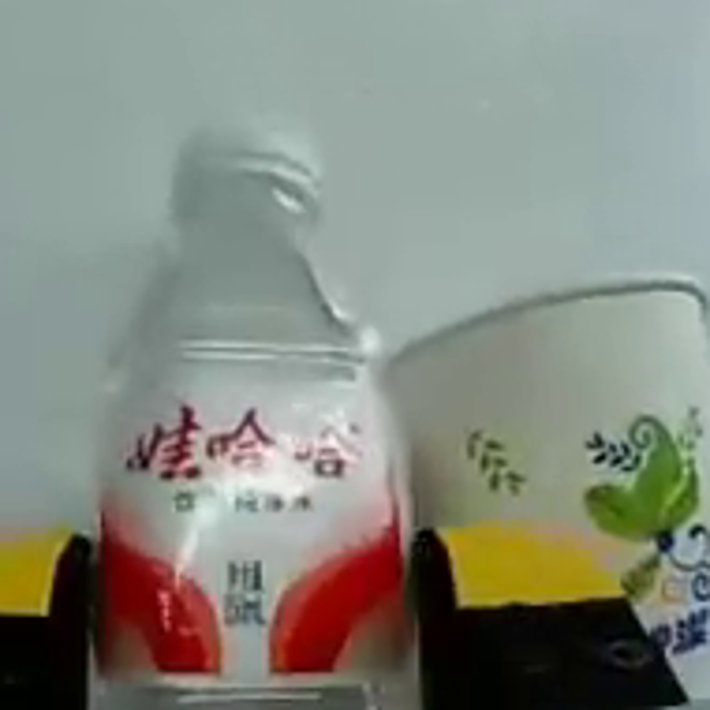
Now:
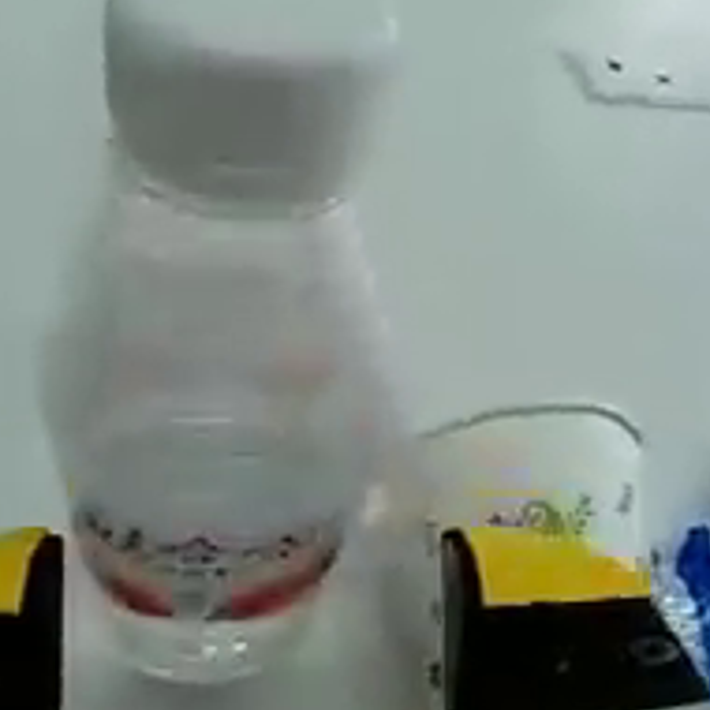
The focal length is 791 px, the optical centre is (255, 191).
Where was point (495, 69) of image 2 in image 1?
out of view
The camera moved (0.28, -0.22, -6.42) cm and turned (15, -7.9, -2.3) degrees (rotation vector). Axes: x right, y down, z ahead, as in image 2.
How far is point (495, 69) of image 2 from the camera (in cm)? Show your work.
Same point in image 1: out of view, so can't triangulate
Depth by eye ≈ 43.0 cm
